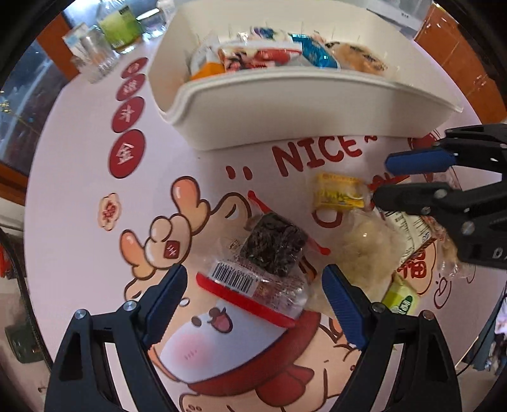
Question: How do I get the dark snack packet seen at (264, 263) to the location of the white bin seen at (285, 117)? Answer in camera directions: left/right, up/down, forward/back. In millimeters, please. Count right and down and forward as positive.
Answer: [+16, -107, -3]

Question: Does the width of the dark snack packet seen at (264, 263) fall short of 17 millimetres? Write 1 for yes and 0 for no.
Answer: 0

